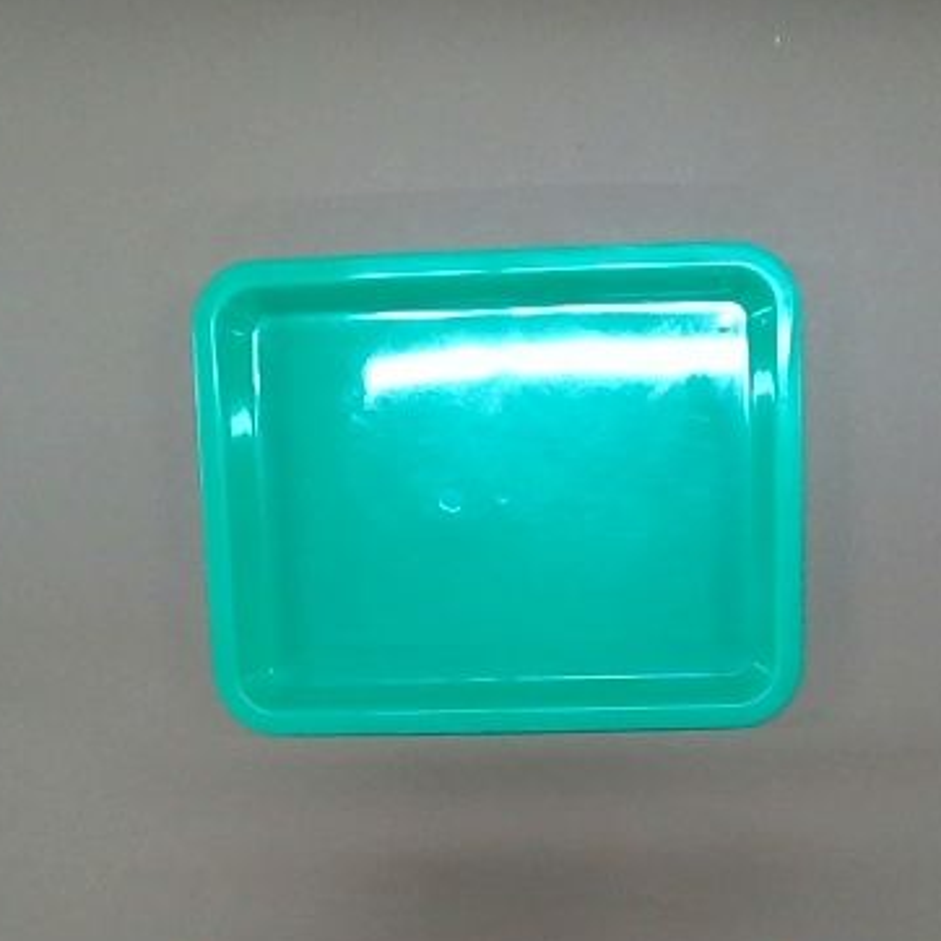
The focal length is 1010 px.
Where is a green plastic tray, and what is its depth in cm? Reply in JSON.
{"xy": [505, 474], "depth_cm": 57.8}
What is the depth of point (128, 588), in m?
0.594
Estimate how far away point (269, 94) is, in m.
0.562
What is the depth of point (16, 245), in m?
0.576
